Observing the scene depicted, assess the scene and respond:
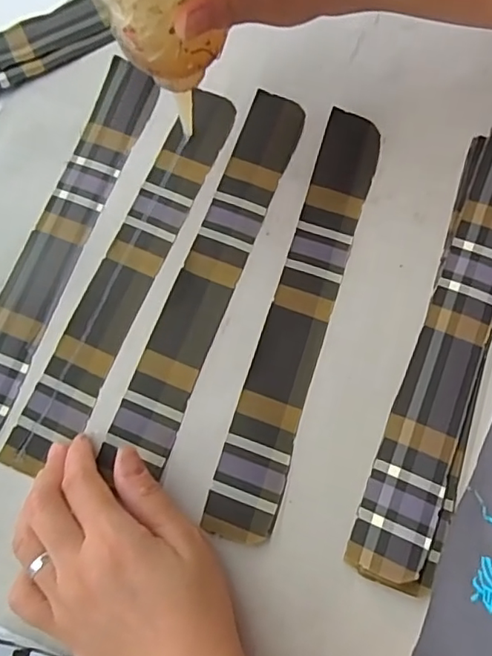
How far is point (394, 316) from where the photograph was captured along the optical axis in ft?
1.025

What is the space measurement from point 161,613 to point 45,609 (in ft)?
0.200

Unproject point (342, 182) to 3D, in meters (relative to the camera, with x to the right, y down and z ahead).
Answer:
(0.061, -0.091, 0.337)

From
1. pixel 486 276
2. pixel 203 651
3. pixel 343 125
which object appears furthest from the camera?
pixel 343 125

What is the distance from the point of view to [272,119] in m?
0.355

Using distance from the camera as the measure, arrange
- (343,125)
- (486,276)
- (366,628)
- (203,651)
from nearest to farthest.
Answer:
(203,651)
(366,628)
(486,276)
(343,125)

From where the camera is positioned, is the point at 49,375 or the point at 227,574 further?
the point at 49,375

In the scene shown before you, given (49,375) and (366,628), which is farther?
(49,375)

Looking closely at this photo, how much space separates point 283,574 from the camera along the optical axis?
0.910 ft

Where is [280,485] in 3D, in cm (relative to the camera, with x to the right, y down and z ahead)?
(1.9, 8.4, 28.9)

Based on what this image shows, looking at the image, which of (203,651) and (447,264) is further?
(447,264)

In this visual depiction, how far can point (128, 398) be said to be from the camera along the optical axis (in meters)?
0.311

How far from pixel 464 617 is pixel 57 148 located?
34.4cm

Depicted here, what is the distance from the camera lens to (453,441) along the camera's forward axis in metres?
0.281

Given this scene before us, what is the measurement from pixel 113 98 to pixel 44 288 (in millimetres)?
138

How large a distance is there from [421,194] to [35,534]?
0.282 meters

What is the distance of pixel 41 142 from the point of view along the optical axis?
360 mm

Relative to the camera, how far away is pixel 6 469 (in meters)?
0.304

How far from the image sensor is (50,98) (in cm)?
36.8

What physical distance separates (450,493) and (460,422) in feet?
0.121

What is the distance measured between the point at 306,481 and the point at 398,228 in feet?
0.520

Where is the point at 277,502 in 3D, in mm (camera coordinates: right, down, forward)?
(17, 92, 287)

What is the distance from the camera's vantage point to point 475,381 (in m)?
0.290
